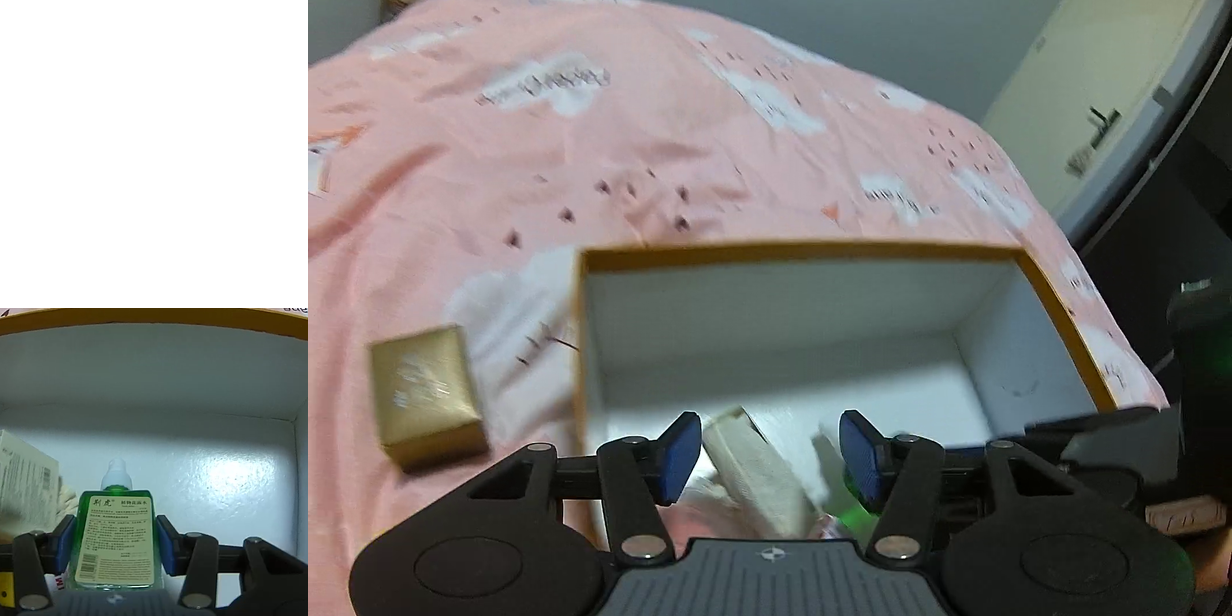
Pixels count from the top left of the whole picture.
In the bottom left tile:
Question: how far is it the green bottle near column 115, row 535 to the spot at column 152, row 428
Measure in m. Roughly is fine.
Answer: 0.13

Question: Give an estimate of the distance between the spot at column 17, row 388 and the spot at column 273, row 522. Measure in m. Roughly is fine.
Answer: 0.25

Question: how far apart the spot at column 82, row 335 and the spot at column 117, row 489
Measure in m. Roughly is fine.
Answer: 0.10

Question: Judge whether the green bottle near column 115, row 535 lies more than 0.07 meters away from the camera. Return a boolean.
Answer: True

Question: How far does the camera sit from the spot at column 270, row 324 (m)? Roughly is fine.
Answer: 0.14

Question: Distance of the spot at column 117, row 489 from the lens (m)? Roughly is fine.
Answer: 0.15

